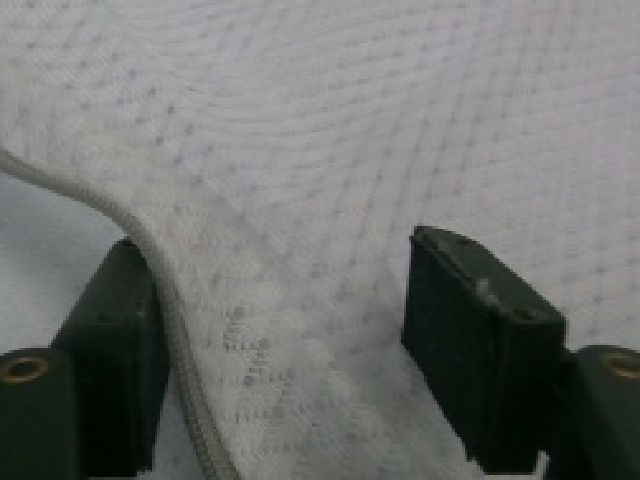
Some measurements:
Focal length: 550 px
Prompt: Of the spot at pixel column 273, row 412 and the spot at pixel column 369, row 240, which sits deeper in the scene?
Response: The spot at pixel column 369, row 240

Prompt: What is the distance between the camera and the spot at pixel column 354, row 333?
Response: 3.9 inches

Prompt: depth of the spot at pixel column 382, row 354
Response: 3.9 inches

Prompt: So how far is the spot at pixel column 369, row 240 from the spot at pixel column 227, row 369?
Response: 1.7 inches

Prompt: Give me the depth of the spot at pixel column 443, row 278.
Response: 3.4 inches

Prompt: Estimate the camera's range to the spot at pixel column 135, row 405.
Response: 2.7 inches

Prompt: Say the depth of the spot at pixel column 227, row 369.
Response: 3.7 inches

